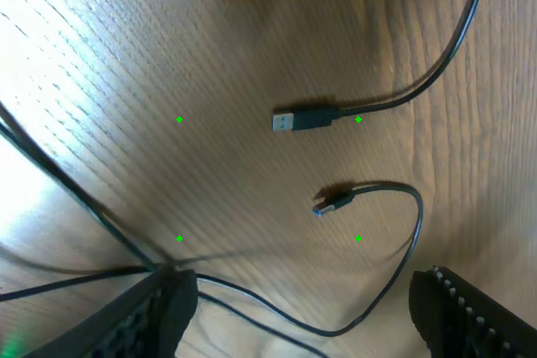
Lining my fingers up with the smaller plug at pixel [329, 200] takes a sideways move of 0.8 inches right.
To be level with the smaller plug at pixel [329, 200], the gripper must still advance 6.9 inches.
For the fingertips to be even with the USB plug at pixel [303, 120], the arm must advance 5.7 inches.
